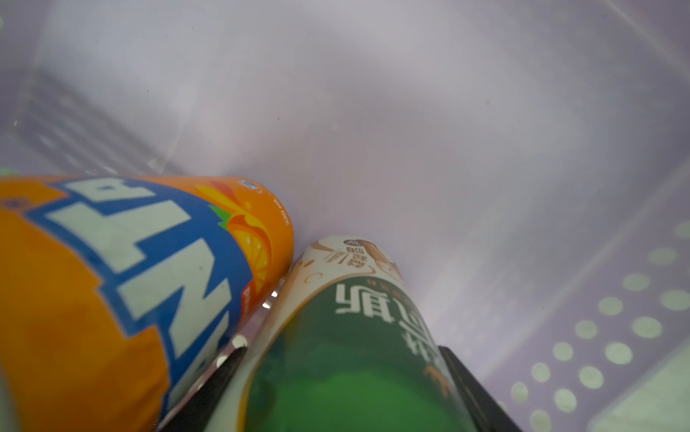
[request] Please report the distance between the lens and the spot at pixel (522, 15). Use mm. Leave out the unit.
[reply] 119
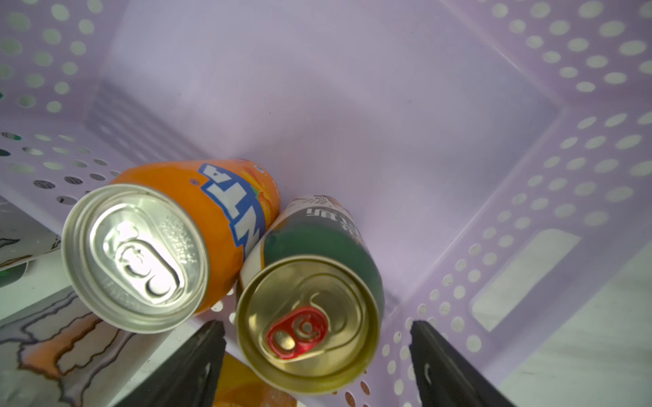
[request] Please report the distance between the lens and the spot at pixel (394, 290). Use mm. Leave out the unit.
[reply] 203
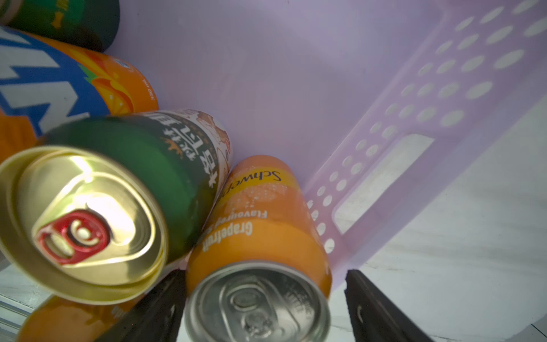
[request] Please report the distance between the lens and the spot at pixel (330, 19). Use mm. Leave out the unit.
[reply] 136
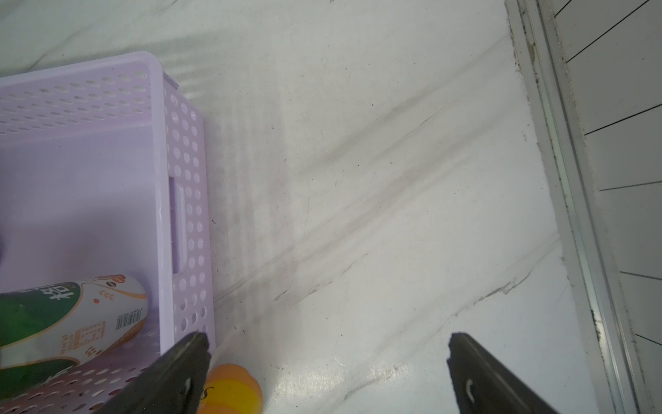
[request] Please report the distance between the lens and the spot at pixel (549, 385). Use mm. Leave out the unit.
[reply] 228
